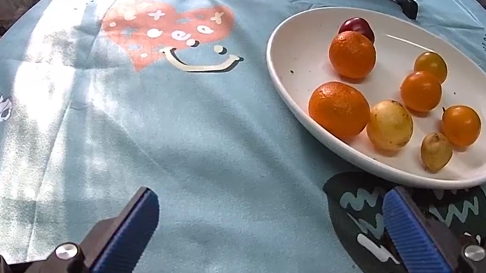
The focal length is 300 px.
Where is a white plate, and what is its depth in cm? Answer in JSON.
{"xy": [298, 45], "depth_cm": 30.0}
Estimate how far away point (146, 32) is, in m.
0.303
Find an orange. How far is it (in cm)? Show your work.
Position in the image: (337, 106)
Opposite edges: (314, 90), (365, 126)
Span in the image = sqrt((365 - 314)^2 + (126 - 90)^2) = 62 px
True span ≈ 4.5 cm
Depth = focal length * true span / span in the image = 300 * 4.5 / 62 = 21.8 cm
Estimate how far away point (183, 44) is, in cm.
30.0
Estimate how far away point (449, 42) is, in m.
0.402
